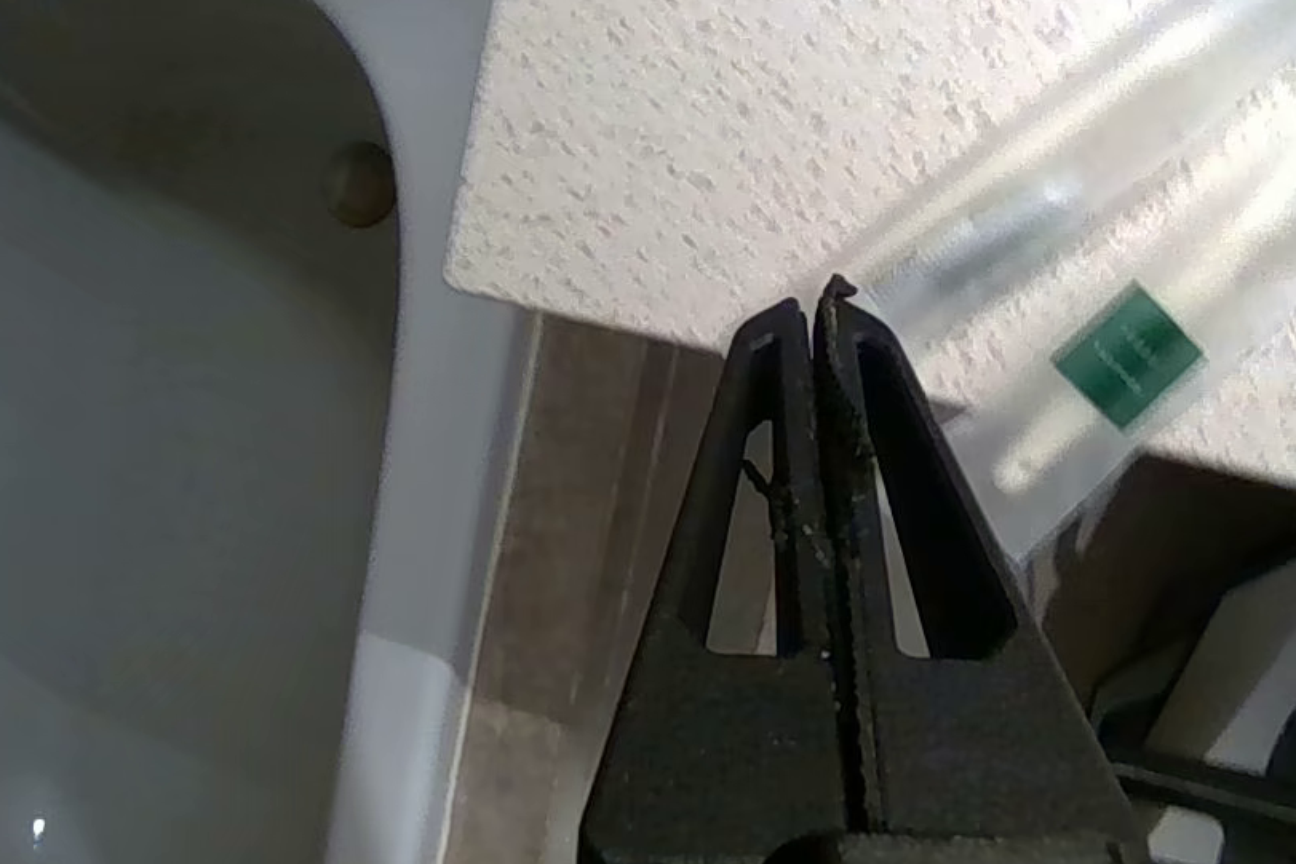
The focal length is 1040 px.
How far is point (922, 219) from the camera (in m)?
0.267
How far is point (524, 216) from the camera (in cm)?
31.1
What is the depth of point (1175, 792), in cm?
29.2
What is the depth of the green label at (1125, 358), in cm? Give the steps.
True size: about 2.8 cm
Endpoints: (1085, 396), (1170, 318)
Size in pixels = sqrt((1170 - 1085)^2 + (396 - 318)^2) = 115 px
Distance from the camera = focal length * true size / size in pixels = 1040 * 2.8 / 115 = 25.3 cm
